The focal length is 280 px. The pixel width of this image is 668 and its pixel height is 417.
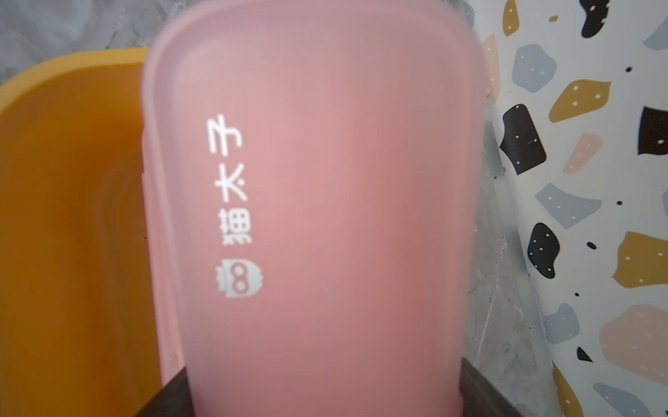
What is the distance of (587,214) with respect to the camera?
234 mm

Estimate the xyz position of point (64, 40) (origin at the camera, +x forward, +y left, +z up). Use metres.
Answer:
(0.151, 0.147, 0.085)

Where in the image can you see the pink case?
(326,224)

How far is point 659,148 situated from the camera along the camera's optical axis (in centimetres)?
19.1

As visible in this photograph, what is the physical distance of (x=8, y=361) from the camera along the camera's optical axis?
0.085 metres

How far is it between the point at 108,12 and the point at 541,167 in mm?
338

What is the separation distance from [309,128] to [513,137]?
0.282m

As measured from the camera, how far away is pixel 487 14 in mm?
270

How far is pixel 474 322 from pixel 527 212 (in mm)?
120

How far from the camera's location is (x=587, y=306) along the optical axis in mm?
247

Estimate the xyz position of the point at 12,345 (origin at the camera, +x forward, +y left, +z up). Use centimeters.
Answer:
(8.7, 10.2, -4.1)

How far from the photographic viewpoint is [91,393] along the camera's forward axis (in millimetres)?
114

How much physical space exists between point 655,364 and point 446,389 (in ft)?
0.857

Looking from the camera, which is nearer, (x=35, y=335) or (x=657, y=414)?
(x=35, y=335)

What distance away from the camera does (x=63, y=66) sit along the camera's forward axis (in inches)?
3.77

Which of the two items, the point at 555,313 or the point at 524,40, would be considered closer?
the point at 524,40

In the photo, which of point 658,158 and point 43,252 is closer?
point 43,252

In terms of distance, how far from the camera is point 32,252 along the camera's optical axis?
3.96 inches
